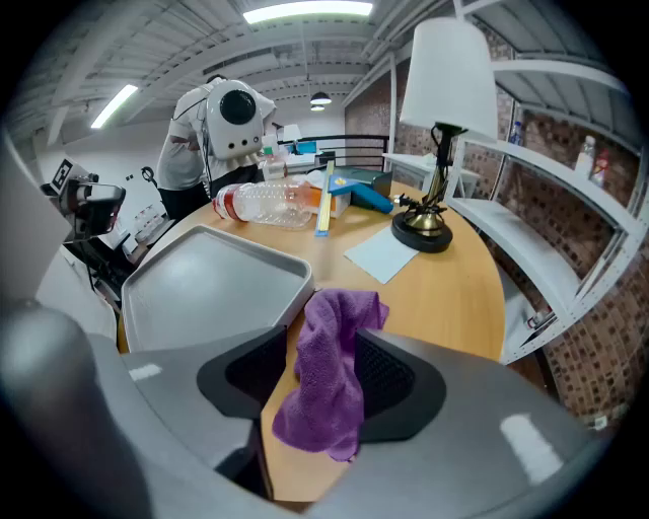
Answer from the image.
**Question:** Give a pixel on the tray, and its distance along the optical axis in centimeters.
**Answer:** (x=213, y=284), 22 centimeters

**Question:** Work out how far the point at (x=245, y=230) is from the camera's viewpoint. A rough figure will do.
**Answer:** 36 centimeters.

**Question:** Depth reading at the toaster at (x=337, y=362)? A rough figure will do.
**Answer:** Toaster not found.

